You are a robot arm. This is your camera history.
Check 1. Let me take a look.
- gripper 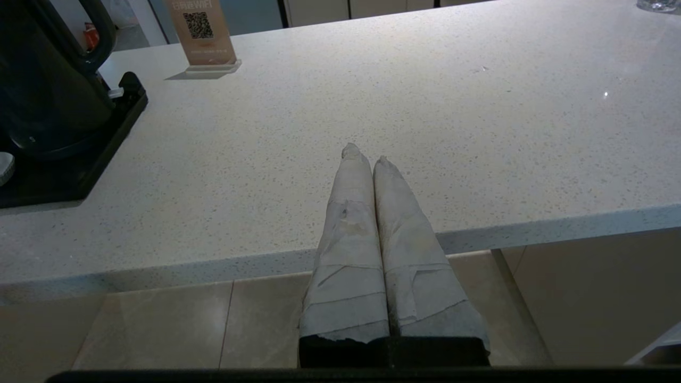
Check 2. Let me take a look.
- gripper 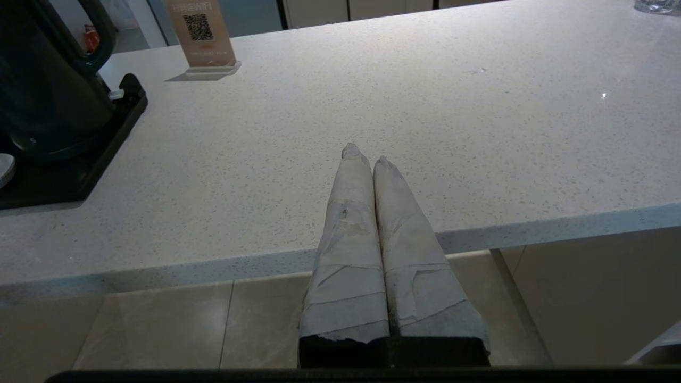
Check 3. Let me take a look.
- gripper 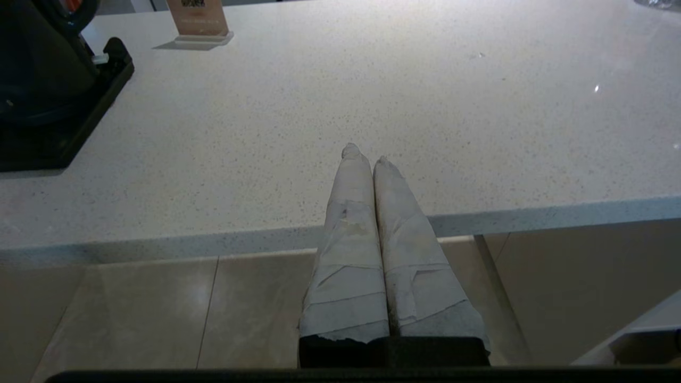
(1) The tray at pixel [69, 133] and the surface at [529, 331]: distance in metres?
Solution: The actual distance between the tray at pixel [69, 133] and the surface at [529, 331] is close to 1.225 m.
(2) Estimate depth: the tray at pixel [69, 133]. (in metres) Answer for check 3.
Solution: The tray at pixel [69, 133] sits 0.412 m from the camera.
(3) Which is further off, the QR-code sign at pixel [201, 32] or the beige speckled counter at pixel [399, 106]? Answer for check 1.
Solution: Of the QR-code sign at pixel [201, 32] and the beige speckled counter at pixel [399, 106], the more distant from the viewpoint is the QR-code sign.
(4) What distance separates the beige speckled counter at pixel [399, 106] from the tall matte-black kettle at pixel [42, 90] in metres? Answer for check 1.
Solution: The straight-line distance between the beige speckled counter at pixel [399, 106] and the tall matte-black kettle at pixel [42, 90] is 0.454 m.
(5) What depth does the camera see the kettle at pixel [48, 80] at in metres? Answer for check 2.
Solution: The z-distance from the camera to the kettle at pixel [48, 80] is 0.416 m.
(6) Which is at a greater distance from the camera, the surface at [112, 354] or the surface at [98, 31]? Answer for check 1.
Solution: Comparing how far the surface at [112, 354] and the surface at [98, 31] are from the camera, the farther is the surface at [112, 354].
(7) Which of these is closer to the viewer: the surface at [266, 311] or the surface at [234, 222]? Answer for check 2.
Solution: From the camera's viewpoint, the closer of the surface at [266, 311] and the surface at [234, 222] is the surface at [234, 222].
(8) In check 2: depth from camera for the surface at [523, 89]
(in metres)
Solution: The surface at [523, 89] lies at roughly 0.463 m from the camera.
